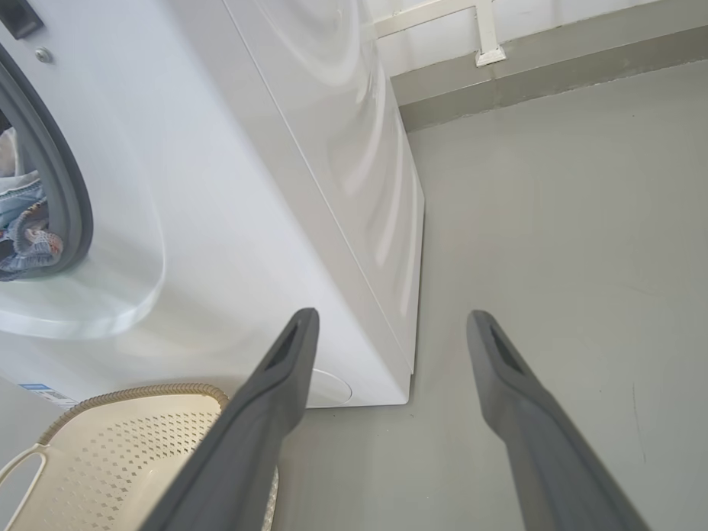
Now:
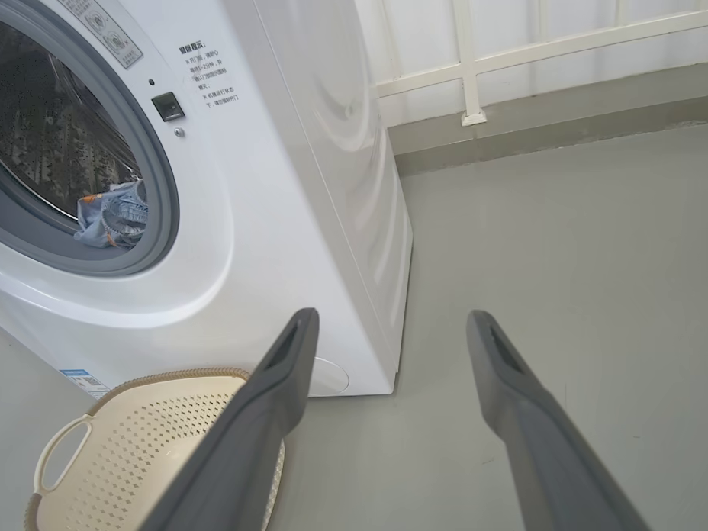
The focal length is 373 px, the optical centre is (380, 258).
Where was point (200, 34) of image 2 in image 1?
out of view
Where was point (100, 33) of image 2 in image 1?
out of view
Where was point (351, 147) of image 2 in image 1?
[333, 79]
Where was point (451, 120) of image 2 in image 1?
[463, 61]
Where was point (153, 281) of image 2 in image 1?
[83, 281]
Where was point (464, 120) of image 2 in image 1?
[479, 60]
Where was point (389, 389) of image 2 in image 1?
[403, 398]
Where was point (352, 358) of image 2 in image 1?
[352, 367]
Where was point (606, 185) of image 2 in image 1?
[658, 125]
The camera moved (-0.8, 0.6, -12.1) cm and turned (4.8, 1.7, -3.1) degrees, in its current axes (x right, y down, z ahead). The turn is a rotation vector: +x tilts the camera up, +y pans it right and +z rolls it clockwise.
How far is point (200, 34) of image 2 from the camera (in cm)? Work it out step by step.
Match in image 1: out of view, so can't triangulate
Depth ≈ 24.8 cm
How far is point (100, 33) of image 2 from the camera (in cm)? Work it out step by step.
Match in image 1: out of view, so can't triangulate
Depth ≈ 26.8 cm
